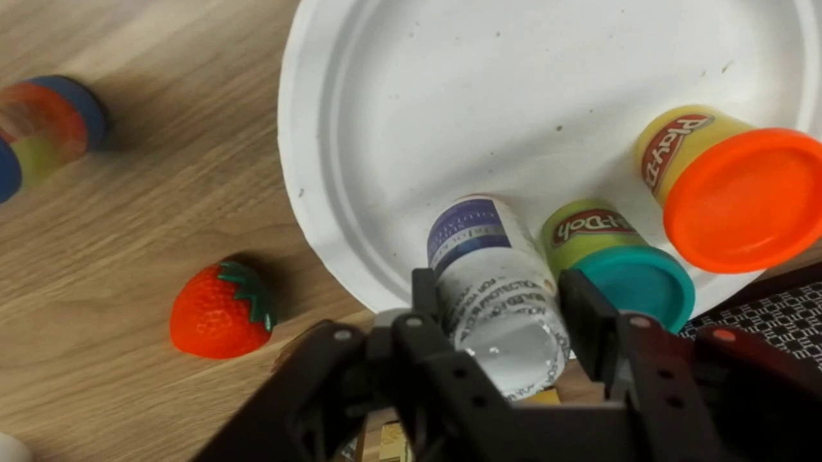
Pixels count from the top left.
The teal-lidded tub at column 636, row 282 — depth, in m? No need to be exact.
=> 0.17 metres
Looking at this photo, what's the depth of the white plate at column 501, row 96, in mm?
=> 189 millimetres
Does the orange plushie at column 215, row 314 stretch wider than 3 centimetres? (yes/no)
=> yes
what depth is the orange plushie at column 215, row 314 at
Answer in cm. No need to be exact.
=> 21 centimetres
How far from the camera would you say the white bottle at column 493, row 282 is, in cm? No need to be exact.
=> 15 centimetres
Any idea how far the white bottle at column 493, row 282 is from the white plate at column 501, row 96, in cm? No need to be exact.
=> 8 centimetres
